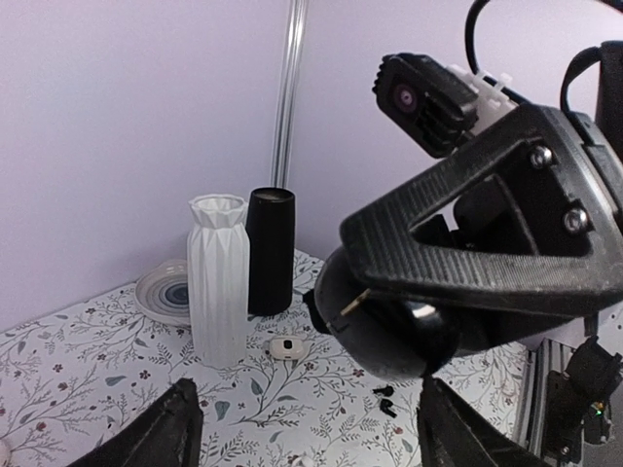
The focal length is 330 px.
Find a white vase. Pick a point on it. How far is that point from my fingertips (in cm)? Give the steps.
Where the fingertips would meet: pixel (309, 397), depth ≈ 9.4 cm
White vase: pixel (219, 253), depth ≈ 37.0 cm
Forward = object depth - fingertip depth = 37.0 - 9.4 = 27.6 cm
Right of the fingertips ≈ -10.2 cm
Down from the fingertips ≈ -2.4 cm
Distance = √(forward² + right² + down²) = √(27.6² + (-10.2)² + (-2.4)²) = 29.5 cm
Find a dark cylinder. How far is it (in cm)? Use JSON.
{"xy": [271, 204], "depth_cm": 49.6}
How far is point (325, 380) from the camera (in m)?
0.45
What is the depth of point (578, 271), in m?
0.06
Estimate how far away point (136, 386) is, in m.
0.38
